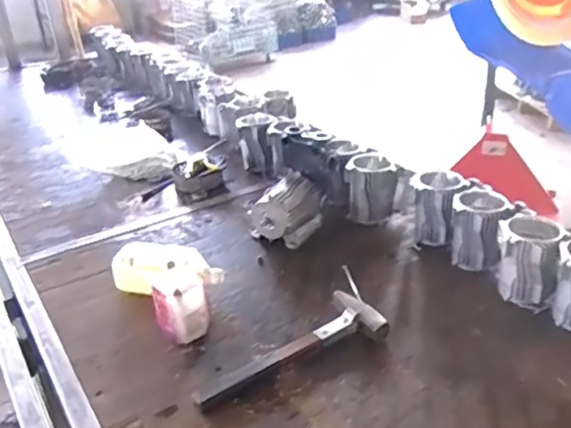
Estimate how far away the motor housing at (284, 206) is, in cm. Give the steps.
Endpoints: (253, 237), (311, 181)
Physical span: about 17.9 cm
Span in the image = sqrt((311 - 253)^2 + (237 - 181)^2) = 81 px
Focal length: about 600 px
Depth = focal length * physical span / span in the image = 600 * 17.9 / 81 = 132.6 cm
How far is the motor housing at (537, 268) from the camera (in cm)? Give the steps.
Endpoints: (535, 215), (535, 312)
Physical span: about 17.6 cm
Span in the image = 312 - 215 = 97 px
Depth = focal length * physical span / span in the image = 600 * 17.6 / 97 = 108.9 cm
